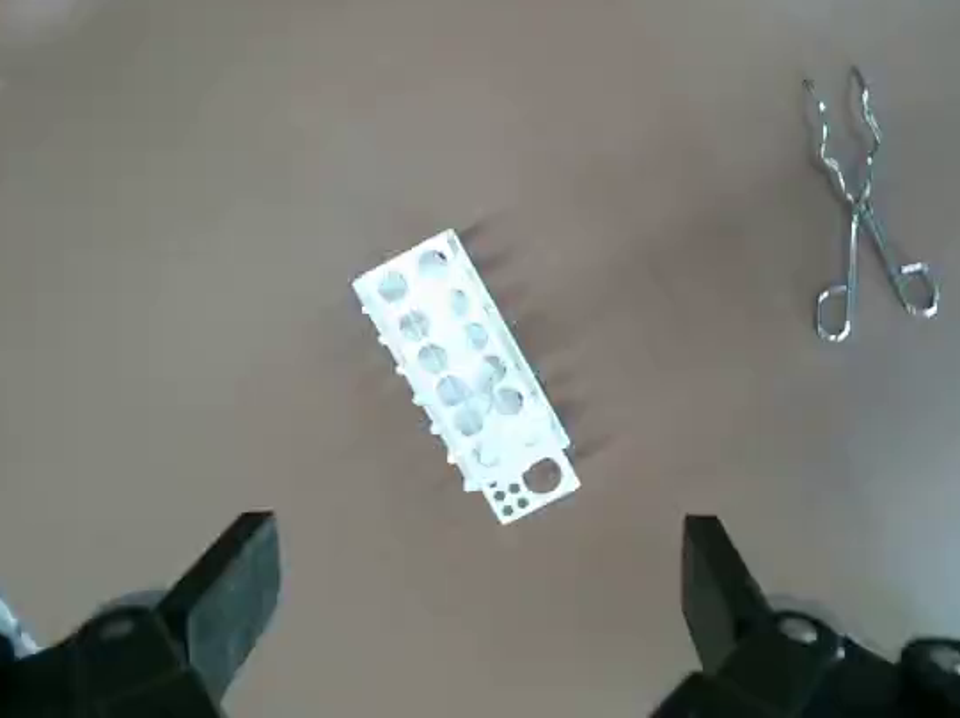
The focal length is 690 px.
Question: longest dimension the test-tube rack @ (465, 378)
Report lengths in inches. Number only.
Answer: 8.6

